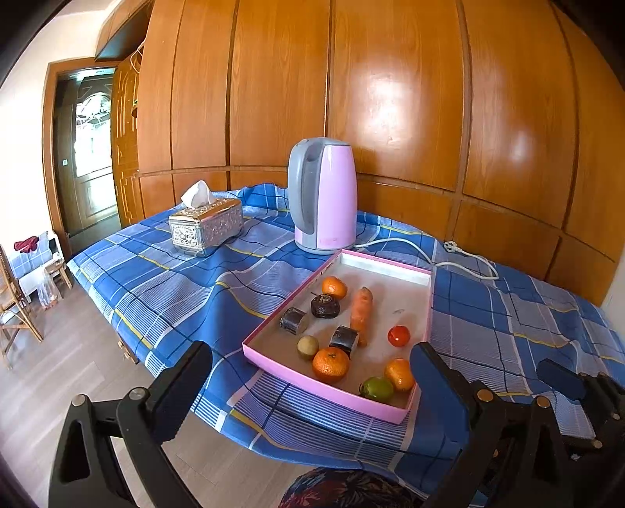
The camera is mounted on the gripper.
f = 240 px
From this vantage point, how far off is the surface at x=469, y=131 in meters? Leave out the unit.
0.434

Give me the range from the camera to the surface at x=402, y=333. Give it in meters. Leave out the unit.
0.275

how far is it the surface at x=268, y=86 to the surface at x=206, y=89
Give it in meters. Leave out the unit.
0.294

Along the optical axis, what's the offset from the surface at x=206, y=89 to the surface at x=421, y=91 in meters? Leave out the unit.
-0.219

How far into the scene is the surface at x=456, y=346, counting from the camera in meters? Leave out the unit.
0.285

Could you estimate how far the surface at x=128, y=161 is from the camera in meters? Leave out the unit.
1.544

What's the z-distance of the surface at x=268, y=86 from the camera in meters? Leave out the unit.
0.588

